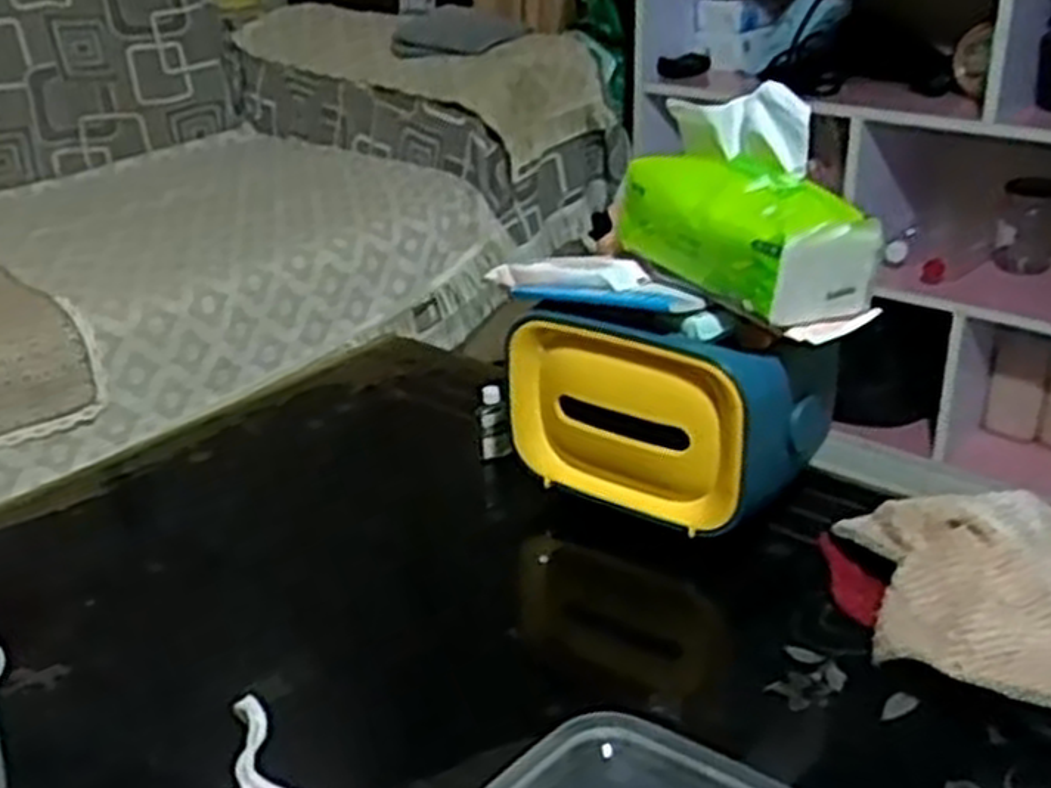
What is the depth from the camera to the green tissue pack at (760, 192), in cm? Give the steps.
Edge pixels: (613, 225), (881, 227)
Real span across the line of sight: about 17.7 cm
Span in pixels = sqrt((881 - 613)^2 + (227 - 225)^2) = 268 px
Focal length: about 1130 px
Distance = focal length * real span / span in pixels = 1130 * 17.7 / 268 = 74.6 cm
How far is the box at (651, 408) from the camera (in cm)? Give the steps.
Edge pixels: (507, 384), (831, 429)
Real span across the line of sight: about 22.9 cm
Span in pixels = sqrt((831 - 507)^2 + (429 - 384)^2) = 327 px
Distance = focal length * real span / span in pixels = 1130 * 22.9 / 327 = 79.1 cm
